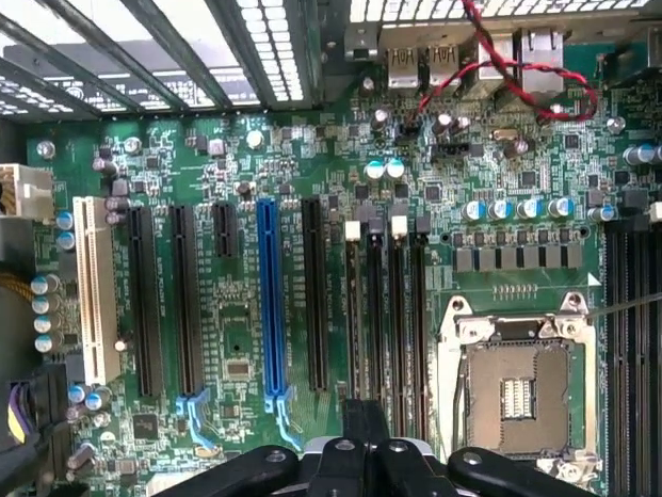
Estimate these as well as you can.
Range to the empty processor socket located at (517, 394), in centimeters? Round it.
approximately 20 cm

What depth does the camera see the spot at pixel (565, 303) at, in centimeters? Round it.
approximately 20 cm

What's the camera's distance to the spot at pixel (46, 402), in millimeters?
approximately 188 mm

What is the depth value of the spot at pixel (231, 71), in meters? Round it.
approximately 0.16 m

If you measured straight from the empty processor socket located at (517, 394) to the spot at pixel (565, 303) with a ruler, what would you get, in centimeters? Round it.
approximately 5 cm

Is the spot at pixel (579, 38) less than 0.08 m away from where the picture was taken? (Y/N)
N

